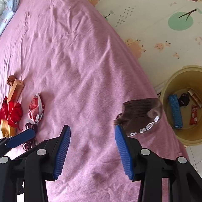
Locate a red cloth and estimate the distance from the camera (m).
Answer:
(8, 112), 0.412 m

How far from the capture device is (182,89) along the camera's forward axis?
60.1 centimetres

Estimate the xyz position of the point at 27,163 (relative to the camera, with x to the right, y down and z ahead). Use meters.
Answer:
(-0.045, 0.040, 0.064)

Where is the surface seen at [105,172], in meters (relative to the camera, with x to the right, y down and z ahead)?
(0.011, 0.146, 0.237)

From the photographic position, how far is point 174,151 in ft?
0.762

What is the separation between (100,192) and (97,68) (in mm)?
279

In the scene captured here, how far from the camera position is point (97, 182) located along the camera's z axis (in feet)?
0.778

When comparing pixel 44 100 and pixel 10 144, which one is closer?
pixel 10 144

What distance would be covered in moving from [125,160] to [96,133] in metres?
0.183

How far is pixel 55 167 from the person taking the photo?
7.1 cm

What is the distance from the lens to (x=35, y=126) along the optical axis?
356mm

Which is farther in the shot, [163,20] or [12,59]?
[163,20]

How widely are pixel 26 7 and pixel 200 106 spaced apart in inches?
54.84

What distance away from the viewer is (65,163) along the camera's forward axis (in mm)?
289

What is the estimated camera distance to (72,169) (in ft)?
0.914

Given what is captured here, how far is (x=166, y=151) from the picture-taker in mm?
205

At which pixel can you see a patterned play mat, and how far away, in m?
[166, 6], 0.683 m

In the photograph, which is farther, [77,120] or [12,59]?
[12,59]

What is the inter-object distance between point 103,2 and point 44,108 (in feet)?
3.783

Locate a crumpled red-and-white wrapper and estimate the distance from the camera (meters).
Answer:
(35, 108), 0.347 meters

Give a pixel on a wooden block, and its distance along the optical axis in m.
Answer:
[16, 88], 0.430 m
